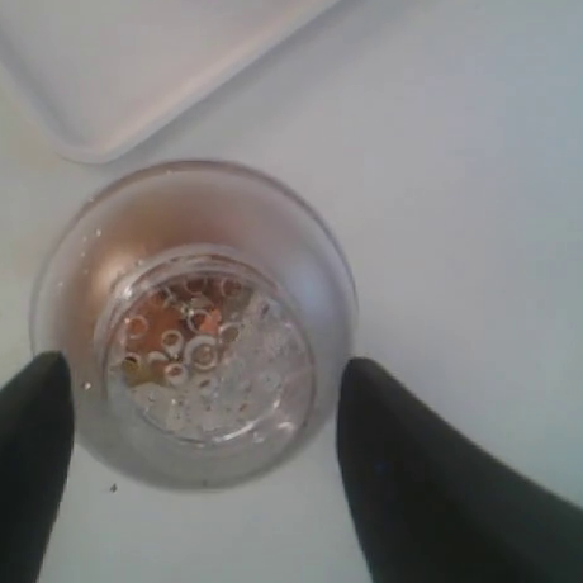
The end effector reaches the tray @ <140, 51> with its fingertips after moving 30 millimeters to the left, 58 millimeters up and 239 millimeters forward.
